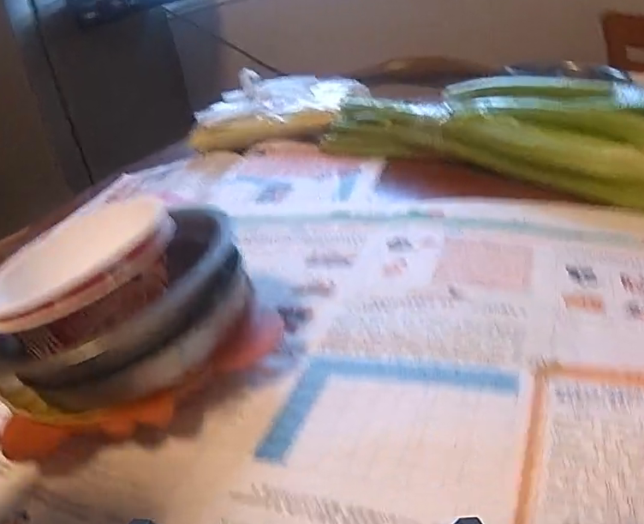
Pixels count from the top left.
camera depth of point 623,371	0.22 m.
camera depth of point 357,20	1.36 m.
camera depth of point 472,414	0.21 m.
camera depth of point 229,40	1.44 m.
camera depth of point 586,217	0.36 m.
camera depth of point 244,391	0.25 m.
